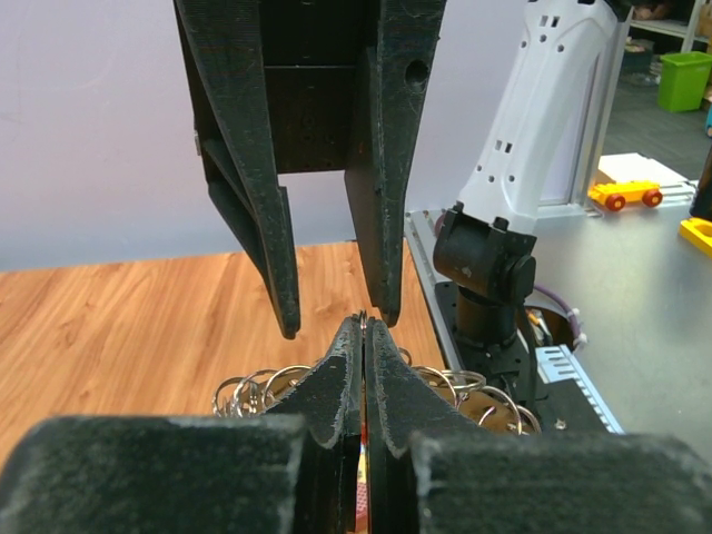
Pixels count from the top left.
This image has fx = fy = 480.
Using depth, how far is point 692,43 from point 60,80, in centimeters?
~470.4 centimeters.
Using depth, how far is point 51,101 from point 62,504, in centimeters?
~77.6 centimeters.
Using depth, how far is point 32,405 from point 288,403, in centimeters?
~51.9 centimeters.
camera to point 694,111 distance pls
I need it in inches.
~141.8 inches.
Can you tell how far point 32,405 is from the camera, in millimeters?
~484 millimeters.
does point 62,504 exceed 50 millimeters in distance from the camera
No.
